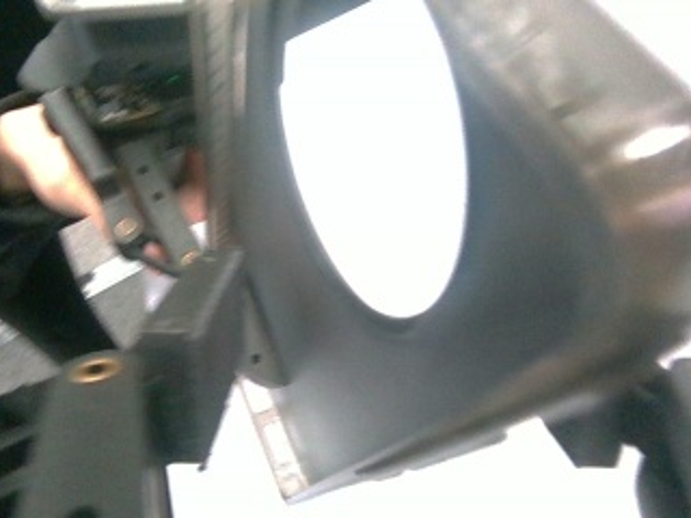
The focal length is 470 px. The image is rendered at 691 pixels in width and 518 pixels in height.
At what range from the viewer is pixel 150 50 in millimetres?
126

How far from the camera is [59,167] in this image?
0.194 metres

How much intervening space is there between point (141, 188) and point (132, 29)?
0.156ft

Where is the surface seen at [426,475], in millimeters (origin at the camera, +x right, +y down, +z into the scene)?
(34, 91, 198)

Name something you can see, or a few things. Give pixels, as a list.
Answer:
- plate (540, 247)

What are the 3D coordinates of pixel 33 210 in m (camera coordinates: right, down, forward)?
(-0.159, -0.025, 0.231)

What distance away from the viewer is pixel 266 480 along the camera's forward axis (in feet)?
0.700

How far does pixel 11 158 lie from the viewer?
212mm

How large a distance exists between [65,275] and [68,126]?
1.044ft

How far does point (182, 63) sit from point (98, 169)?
41 mm

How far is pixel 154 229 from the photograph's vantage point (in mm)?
149

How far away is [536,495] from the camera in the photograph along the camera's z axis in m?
0.183

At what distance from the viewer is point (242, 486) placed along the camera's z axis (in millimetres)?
215

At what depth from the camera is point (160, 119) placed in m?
0.149
